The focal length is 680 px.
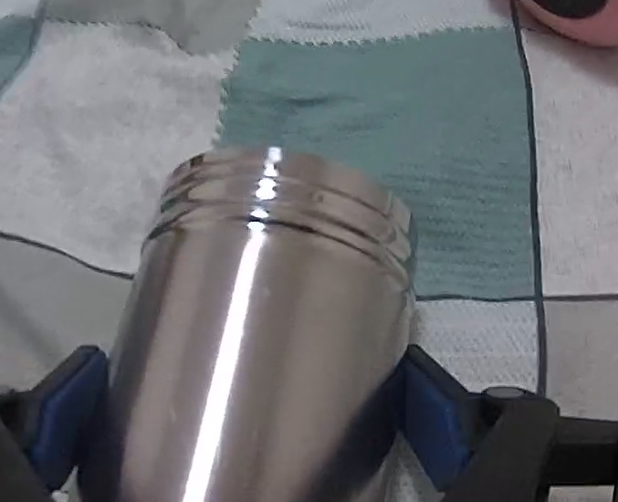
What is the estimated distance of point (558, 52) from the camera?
219mm

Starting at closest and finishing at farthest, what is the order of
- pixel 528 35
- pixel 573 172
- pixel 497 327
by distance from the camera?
pixel 497 327, pixel 573 172, pixel 528 35

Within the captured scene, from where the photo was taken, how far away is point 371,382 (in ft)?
0.392

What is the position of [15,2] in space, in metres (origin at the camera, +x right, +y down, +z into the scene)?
(-0.130, -0.110, 0.269)

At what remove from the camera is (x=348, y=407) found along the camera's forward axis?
0.114 m

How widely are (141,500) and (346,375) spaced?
0.040 meters

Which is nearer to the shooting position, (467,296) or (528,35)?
(467,296)

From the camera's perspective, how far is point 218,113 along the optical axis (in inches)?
8.70

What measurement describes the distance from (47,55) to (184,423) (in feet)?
0.647

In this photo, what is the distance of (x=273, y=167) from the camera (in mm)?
127

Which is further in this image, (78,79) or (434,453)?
(78,79)

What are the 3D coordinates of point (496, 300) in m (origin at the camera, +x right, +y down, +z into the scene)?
(0.051, 0.014, 0.179)

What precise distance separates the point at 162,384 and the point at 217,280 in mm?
20

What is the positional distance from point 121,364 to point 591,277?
5.00 inches

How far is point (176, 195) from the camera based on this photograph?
0.131m

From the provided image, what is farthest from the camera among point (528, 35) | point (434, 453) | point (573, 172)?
point (528, 35)

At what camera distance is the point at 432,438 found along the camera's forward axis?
11.3 centimetres

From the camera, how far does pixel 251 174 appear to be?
127 mm

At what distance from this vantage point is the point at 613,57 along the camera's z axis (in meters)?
0.216

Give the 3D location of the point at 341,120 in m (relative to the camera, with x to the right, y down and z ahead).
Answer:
(0.011, -0.041, 0.215)

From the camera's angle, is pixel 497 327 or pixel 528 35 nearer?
pixel 497 327

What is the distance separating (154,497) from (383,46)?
17.9cm
